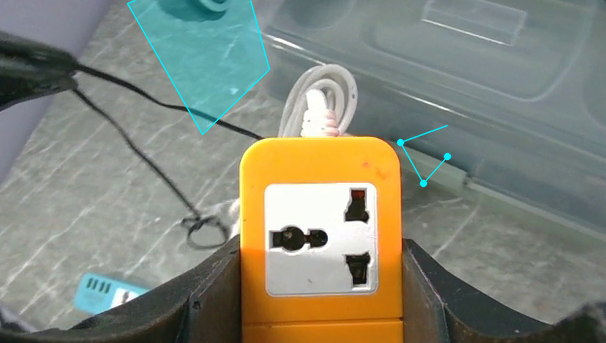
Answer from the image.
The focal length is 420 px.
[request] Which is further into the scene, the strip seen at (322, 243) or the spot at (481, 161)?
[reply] The spot at (481, 161)
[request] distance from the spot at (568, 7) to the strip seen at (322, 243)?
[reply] Around 12.4 inches
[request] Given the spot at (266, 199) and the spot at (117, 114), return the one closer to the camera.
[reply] The spot at (266, 199)
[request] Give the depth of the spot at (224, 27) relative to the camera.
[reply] Around 28.1 inches
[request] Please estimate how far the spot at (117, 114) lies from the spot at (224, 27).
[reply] Around 8.8 inches
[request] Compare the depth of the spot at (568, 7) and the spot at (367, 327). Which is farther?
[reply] The spot at (568, 7)
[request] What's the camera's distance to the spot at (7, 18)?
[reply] Around 27.8 inches
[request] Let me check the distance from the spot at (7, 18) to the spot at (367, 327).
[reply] Around 31.6 inches
